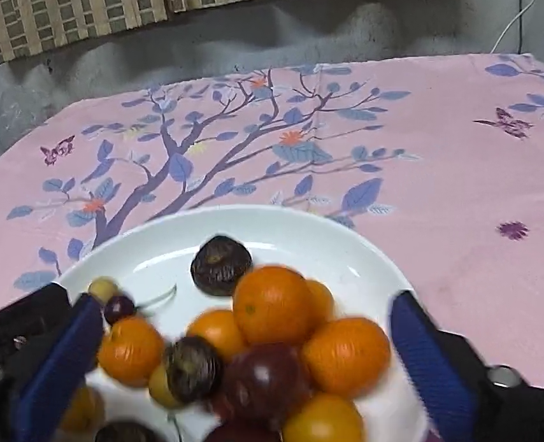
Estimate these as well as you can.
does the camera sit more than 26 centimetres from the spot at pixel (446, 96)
yep
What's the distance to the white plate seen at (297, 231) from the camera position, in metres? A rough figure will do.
0.28 metres
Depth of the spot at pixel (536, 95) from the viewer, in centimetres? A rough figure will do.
43 centimetres
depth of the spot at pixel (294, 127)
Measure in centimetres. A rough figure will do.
45 centimetres
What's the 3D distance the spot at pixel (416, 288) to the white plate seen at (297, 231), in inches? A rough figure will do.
4 inches
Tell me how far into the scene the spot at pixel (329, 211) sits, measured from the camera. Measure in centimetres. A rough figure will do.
33 centimetres
